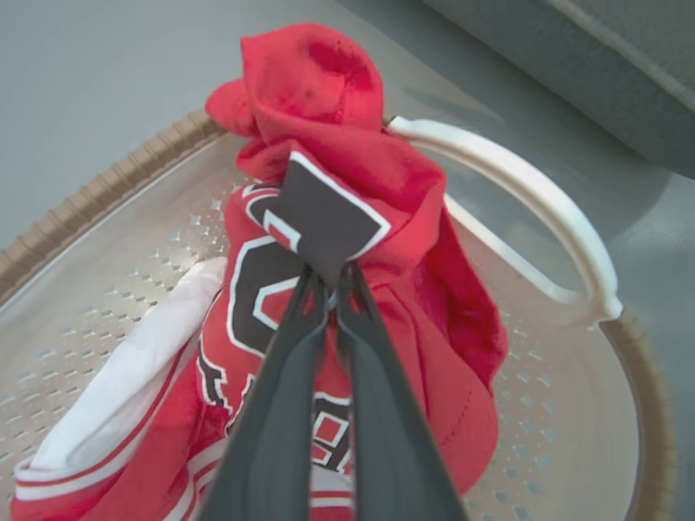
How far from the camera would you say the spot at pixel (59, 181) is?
Roughly 26.7 centimeters.
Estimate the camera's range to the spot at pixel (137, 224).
Roughly 14.1 centimeters.
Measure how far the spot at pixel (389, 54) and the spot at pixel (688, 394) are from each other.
Roughly 42.0 centimeters.
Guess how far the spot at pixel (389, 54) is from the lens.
Roughly 34.6 centimeters.
